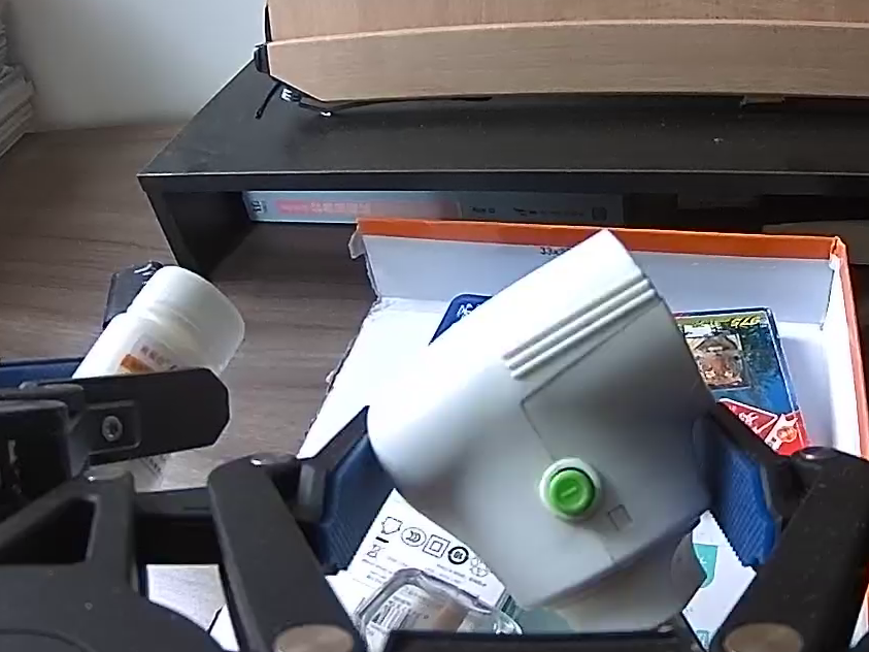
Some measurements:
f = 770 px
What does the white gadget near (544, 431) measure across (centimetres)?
roughly 4.5 centimetres
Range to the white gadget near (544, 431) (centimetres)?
It's 11.0 centimetres away.
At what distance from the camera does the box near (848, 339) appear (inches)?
10.7 inches.
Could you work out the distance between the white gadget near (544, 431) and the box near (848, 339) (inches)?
About 7.9 inches, straight-line.
